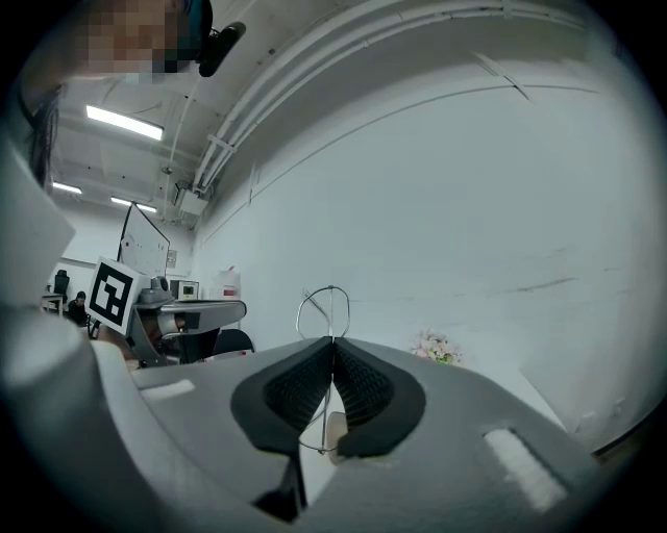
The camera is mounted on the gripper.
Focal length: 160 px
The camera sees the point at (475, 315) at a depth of 0.42 m.
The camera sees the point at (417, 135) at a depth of 0.61 m.
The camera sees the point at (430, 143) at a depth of 0.57 m.
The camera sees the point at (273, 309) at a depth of 1.05 m.
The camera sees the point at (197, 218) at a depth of 3.57 m.
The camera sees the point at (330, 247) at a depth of 0.83 m.
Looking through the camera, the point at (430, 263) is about 0.54 m away.
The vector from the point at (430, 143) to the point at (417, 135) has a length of 0.09 m.
